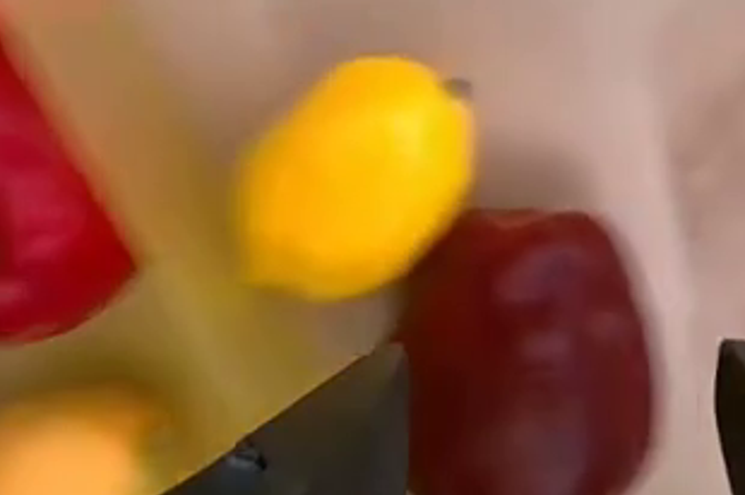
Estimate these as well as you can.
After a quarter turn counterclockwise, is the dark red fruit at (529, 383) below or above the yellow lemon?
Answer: above
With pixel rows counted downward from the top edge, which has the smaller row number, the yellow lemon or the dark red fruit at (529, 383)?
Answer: the yellow lemon
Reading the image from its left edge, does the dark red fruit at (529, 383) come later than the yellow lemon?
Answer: yes
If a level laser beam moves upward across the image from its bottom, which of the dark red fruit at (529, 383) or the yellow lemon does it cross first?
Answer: the dark red fruit
